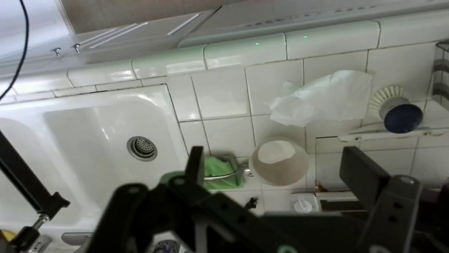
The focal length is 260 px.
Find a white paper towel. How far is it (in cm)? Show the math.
Position in the image: (331, 98)
Opposite edges: (269, 105), (370, 91)
Size in the image = sqrt((370 - 269)^2 + (105 - 91)^2) = 102 px
True size: about 20.0 cm
Depth = focal length * true size / size in the image = 260 * 20.0 / 102 = 51.0 cm
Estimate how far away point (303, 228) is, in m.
0.09
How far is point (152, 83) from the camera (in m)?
0.56
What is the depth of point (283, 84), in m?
0.52
